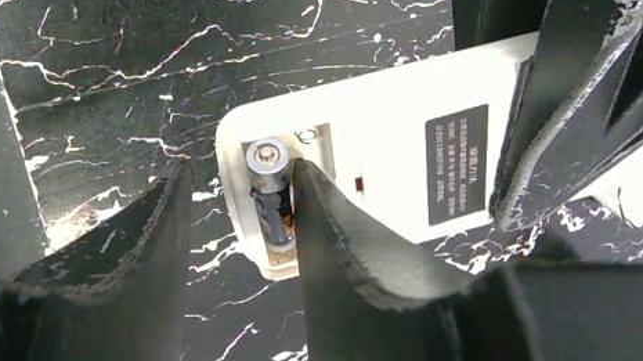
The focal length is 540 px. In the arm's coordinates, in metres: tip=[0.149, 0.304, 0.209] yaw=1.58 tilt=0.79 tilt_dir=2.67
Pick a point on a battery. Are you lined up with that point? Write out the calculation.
Battery: at (266, 154)
Going straight down, the gripper lands at: (245, 171)
Gap right in the picture ≈ -0.002 m
Gap up in the picture ≈ 0.010 m
Picture right, in the arm's axes = (cos(yaw), sin(yaw)) = (cos(1.58), sin(1.58)) = (-0.009, 1.000)
Picture up, in the arm's axes = (-sin(yaw), cos(yaw)) = (-1.000, -0.009)
Move = gap right * picture right + gap up * picture up = -0.002 * (-0.009, 1.000) + 0.010 * (-1.000, -0.009) = (-0.010, -0.002) m
Target = tip + move = (0.149, 0.304) + (-0.010, -0.002) = (0.139, 0.302) m
Length of the move = sqrt((-0.010)^2 + (-0.002)^2) = 0.010 m
Lined up (within 0.02 m)? 0.010 < 0.02, so yes
